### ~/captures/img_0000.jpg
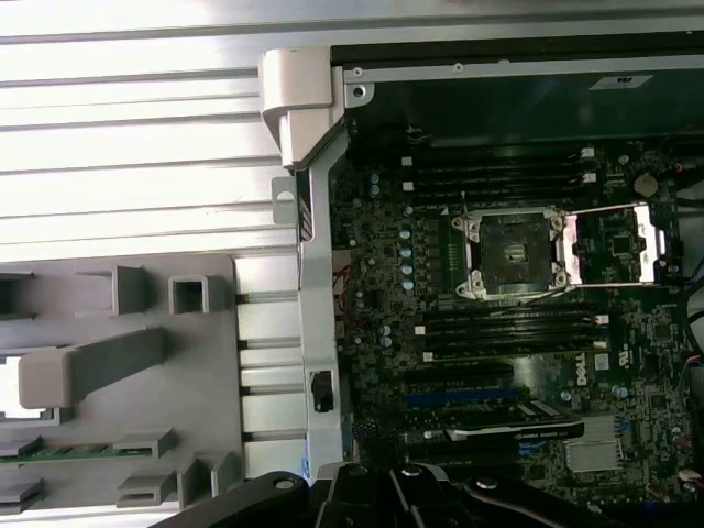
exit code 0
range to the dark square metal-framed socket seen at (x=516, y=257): 36.0 cm
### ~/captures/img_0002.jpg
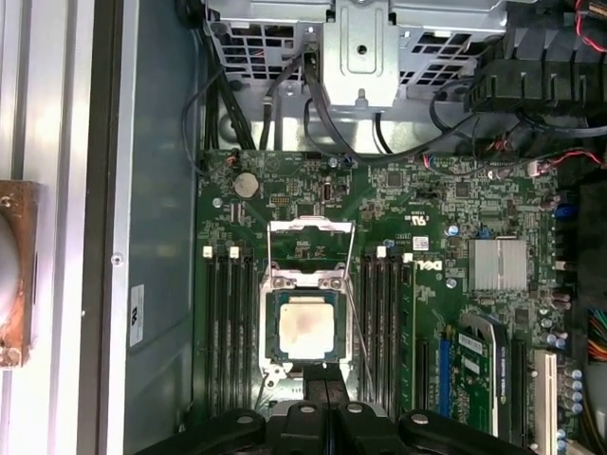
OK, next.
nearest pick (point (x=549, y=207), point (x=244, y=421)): Point (x=244, y=421)
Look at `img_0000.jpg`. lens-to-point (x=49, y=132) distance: 38.1 cm
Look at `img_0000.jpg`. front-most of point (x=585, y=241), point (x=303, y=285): Point (x=303, y=285)
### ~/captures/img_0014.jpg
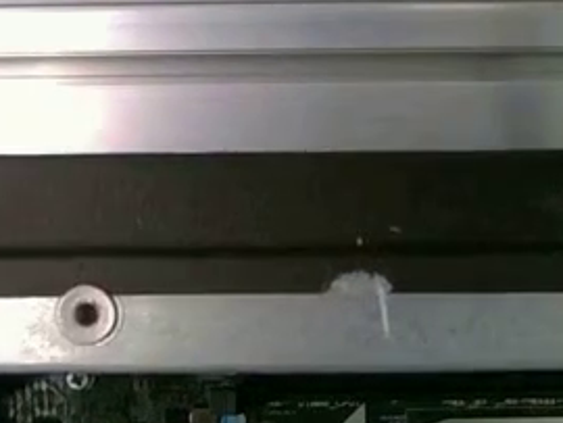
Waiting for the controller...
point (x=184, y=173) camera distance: 6.9 cm
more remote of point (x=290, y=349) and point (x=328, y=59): Point (x=328, y=59)
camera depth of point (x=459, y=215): 6.7 cm
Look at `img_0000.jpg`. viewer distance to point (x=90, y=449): 35.5 cm
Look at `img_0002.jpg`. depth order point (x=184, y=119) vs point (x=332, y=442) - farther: Point (x=184, y=119)
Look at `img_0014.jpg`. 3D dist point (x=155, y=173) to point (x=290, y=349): 1.8 cm
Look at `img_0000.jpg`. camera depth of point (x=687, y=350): 36.3 cm
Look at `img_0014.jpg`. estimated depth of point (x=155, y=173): 6.9 cm
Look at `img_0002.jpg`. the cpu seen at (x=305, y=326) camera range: 29.9 cm
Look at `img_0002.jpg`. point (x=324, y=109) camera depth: 24.7 cm
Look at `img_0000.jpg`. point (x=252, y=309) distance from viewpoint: 37.8 cm
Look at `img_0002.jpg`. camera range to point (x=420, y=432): 9.9 cm
